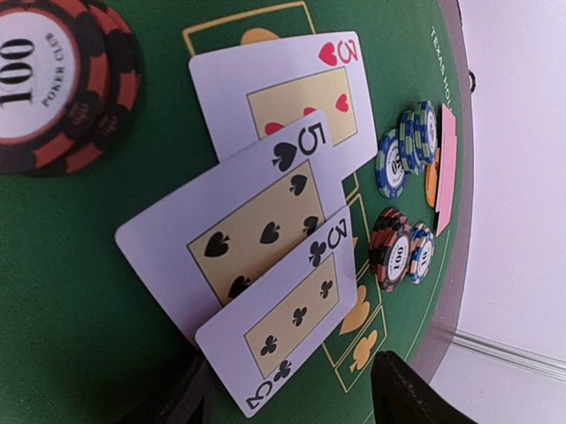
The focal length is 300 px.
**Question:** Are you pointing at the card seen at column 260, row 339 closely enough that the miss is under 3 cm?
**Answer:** Yes.

